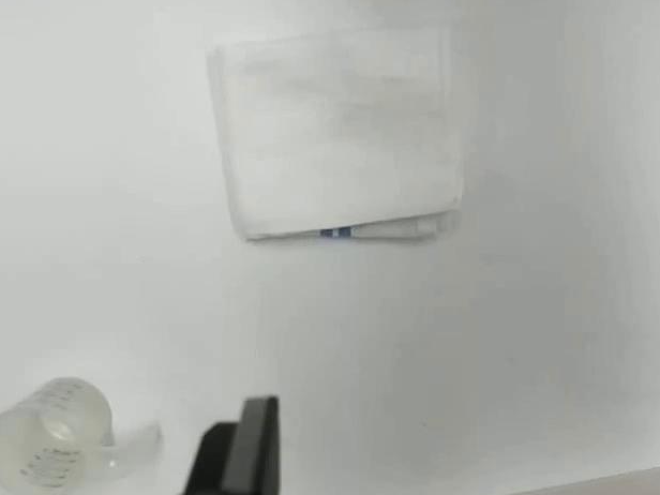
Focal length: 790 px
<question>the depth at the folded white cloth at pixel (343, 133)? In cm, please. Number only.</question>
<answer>57.8</answer>
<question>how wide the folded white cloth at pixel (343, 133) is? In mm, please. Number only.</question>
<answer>181</answer>
